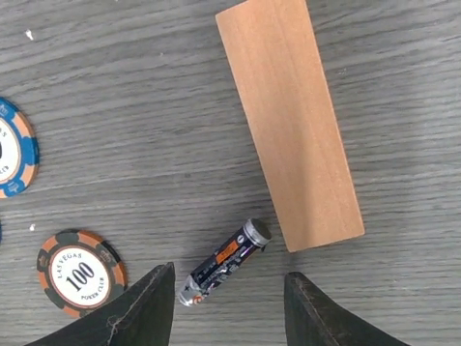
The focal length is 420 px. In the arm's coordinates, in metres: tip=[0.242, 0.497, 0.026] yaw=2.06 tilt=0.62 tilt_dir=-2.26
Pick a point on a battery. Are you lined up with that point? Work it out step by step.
Battery: at (224, 260)
Going straight down, the gripper lands at: (228, 279)
Gap right in the image ≈ -0.001 m
Gap up in the image ≈ 0.007 m
Image right, in the arm's axes = (cos(yaw), sin(yaw)) = (cos(2.06), sin(2.06)) = (-0.470, 0.883)
Image up, in the arm's axes = (-sin(yaw), cos(yaw)) = (-0.883, -0.470)
Move = gap right × image right + gap up × image up = -0.001 × (-0.470, 0.883) + 0.007 × (-0.883, -0.470) = (-0.006, -0.004) m
Goal = tip + move = (0.242, 0.497) + (-0.006, -0.004) = (0.236, 0.493) m
Distance to move = √((-0.006)² + (-0.004)²) = 0.007 m
Lined up (within 0.02 m)? 0.007 < 0.02, so yes
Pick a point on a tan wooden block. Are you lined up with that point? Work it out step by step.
Tan wooden block: at (289, 121)
Going straight down, the gripper lands at: (228, 279)
Gap right in the image ≈ 0.021 m
Gap up in the image ≈ 0.056 m
Image right, in the arm's axes = (cos(yaw), sin(yaw)) = (cos(2.06), sin(2.06)) = (-0.470, 0.883)
Image up, in the arm's axes = (-sin(yaw), cos(yaw)) = (-0.883, -0.470)
Move = gap right × image right + gap up × image up = 0.021 × (-0.470, 0.883) + 0.056 × (-0.883, -0.470) = (-0.059, -0.008) m
Goal = tip + move = (0.242, 0.497) + (-0.059, -0.008) = (0.183, 0.489) m
Distance to move = √((-0.059)² + (-0.008)²) = 0.060 m
Lined up (within 0.02 m)? 0.060 ≥ 0.02, so no
